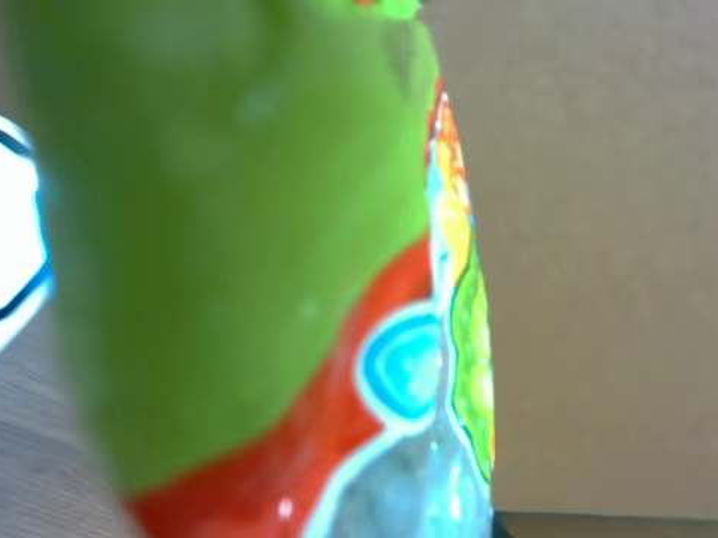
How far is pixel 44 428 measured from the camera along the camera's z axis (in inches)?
12.44

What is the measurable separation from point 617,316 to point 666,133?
16.5cm

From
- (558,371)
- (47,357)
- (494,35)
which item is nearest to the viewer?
(494,35)

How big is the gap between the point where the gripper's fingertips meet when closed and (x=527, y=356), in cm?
37.3

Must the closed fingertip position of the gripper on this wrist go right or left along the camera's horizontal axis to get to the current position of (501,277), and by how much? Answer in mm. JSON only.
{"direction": "right", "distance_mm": 103}

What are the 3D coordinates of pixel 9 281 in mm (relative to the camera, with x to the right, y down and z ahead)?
(-179, 7, 262)

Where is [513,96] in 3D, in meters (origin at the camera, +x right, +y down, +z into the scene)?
(0.084, -0.093, 0.256)

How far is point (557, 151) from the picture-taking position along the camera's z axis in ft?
0.895

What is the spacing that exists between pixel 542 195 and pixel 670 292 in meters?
0.127

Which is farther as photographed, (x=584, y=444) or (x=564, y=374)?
(x=584, y=444)

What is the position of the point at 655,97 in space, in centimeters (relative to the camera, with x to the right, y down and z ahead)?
(15.1, -8.7, 23.4)

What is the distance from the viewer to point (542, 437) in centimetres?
54.2

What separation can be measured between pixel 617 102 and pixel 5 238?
1.063 feet

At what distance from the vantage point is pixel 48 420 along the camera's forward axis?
1.046 feet

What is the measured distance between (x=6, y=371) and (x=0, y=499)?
73mm

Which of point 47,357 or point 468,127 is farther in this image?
point 47,357

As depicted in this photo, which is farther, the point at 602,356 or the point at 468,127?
the point at 602,356

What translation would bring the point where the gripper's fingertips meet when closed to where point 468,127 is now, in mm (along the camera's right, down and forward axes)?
(57, -117, 183)

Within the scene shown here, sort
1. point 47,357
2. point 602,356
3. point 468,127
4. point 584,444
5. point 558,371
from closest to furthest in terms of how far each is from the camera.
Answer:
point 468,127, point 47,357, point 602,356, point 558,371, point 584,444

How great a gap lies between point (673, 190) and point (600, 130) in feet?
0.201

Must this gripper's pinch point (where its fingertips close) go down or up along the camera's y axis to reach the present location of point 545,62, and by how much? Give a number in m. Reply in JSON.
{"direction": "up", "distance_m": 0.139}

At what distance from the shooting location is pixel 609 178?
275 millimetres

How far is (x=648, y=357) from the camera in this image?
39.0 centimetres

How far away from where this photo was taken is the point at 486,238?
33.9 centimetres

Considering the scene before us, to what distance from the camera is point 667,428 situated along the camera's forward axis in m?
0.459

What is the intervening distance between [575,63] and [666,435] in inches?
16.33

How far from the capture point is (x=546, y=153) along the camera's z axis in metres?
0.276
